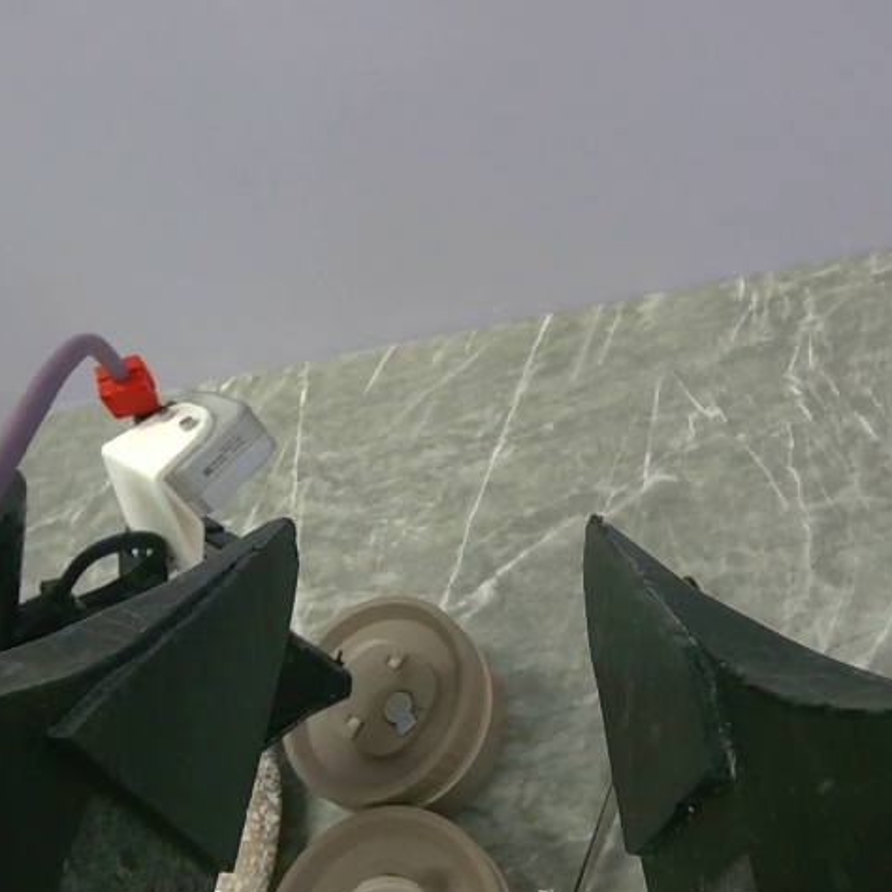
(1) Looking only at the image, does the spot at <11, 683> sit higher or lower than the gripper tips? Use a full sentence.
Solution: In the image, the spot at <11, 683> appears lower than the gripper tips.
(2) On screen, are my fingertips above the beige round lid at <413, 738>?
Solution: Yes.
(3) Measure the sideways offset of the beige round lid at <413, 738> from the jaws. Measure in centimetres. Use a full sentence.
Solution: Taken left-right from the claw, the beige round lid at <413, 738> is located 2.0 centimetres left.
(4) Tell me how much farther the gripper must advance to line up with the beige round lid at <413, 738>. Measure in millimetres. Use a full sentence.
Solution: Moving straight along its axis, the tool tip reaches the level of the beige round lid at <413, 738> after 45 millimetres.
